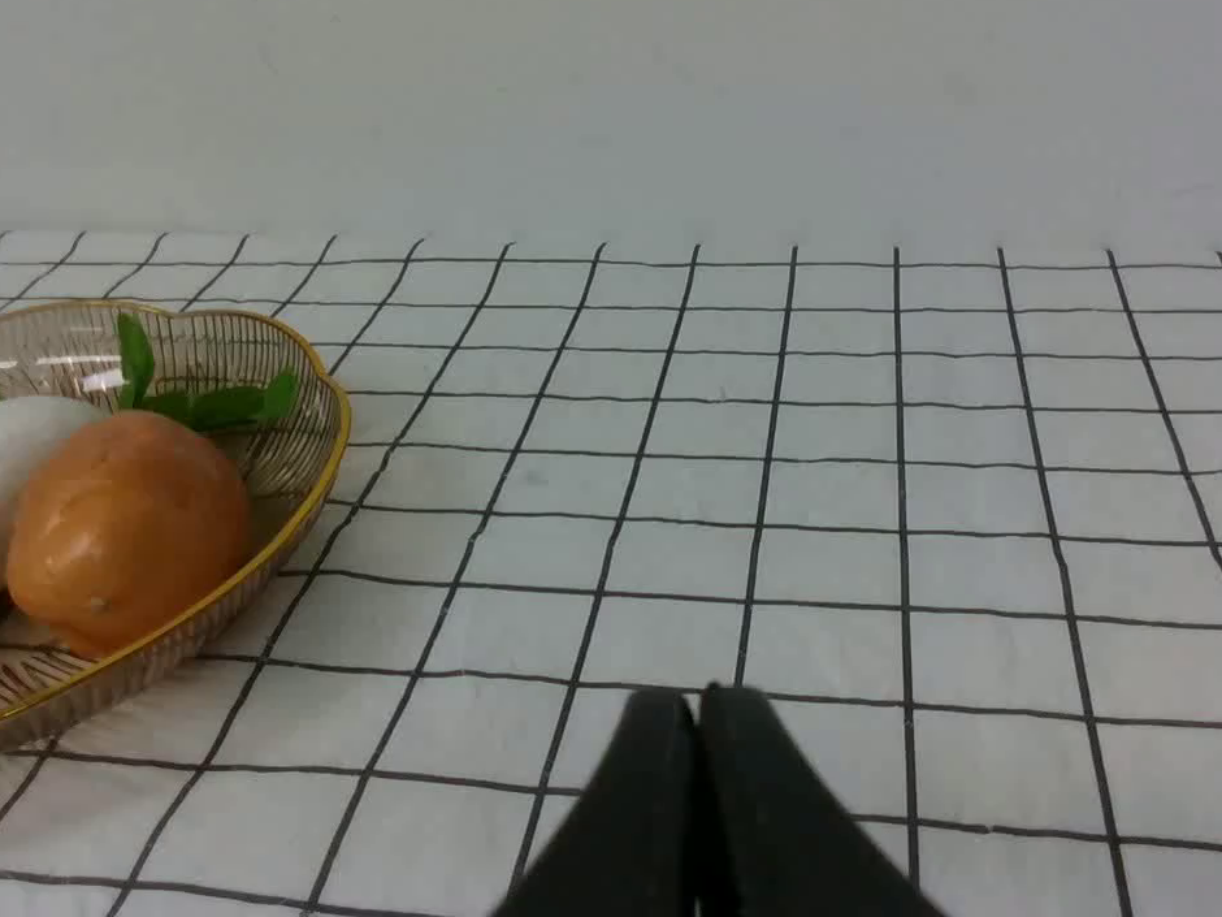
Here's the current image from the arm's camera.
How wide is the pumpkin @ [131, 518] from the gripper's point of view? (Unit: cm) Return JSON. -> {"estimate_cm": 7.2}
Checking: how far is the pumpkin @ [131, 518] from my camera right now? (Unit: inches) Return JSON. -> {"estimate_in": 13.2}
